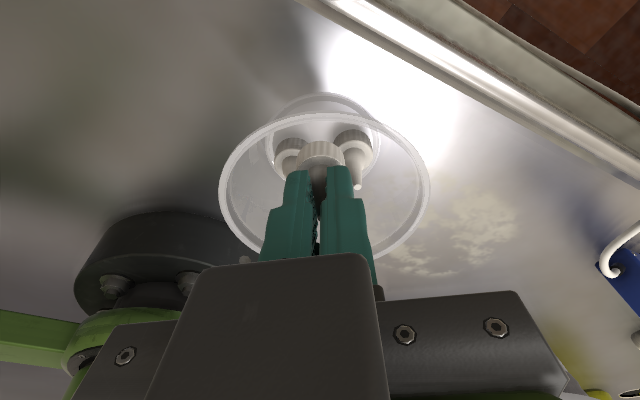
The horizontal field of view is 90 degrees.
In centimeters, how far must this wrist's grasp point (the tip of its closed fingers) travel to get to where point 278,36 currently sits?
9.1

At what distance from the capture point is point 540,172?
0.242 m

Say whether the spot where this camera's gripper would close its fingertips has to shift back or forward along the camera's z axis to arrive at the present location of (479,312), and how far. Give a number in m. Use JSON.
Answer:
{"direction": "back", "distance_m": 0.092}

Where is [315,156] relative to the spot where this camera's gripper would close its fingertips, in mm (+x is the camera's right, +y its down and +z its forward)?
(-3, -18, -1)

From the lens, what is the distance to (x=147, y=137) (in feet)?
0.716

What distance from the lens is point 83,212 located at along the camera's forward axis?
26.6 centimetres

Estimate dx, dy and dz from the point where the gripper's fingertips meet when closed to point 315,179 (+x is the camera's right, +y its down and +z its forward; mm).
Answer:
(-3, -6, -3)

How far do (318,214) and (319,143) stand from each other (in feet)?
0.138

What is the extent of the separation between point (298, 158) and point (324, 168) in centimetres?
1.8

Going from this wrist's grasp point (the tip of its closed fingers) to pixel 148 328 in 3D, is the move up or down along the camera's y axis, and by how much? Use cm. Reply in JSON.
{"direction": "down", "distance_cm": 3.5}

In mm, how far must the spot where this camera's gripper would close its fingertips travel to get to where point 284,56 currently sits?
85

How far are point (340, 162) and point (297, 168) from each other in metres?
0.022

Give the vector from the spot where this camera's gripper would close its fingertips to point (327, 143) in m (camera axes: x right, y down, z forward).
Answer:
(0.003, -0.025, 0.008)

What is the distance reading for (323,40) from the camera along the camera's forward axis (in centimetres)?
17.8

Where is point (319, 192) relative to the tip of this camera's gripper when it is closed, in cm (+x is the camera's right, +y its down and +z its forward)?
(-0.1, 0.0, -0.7)

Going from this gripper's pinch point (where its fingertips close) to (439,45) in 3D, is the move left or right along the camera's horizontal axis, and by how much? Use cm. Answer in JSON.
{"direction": "right", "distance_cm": 5.7}

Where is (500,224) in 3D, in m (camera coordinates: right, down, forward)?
(0.158, 0.021, 0.280)

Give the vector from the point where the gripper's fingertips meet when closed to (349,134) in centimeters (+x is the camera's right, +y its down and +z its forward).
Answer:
(1.8, -3.8, 4.8)

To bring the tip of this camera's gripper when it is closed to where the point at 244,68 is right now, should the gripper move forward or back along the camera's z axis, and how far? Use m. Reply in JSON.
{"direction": "forward", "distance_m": 0.029}

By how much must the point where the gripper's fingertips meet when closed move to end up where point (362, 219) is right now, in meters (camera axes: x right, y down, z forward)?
(0.014, 0.011, -0.045)
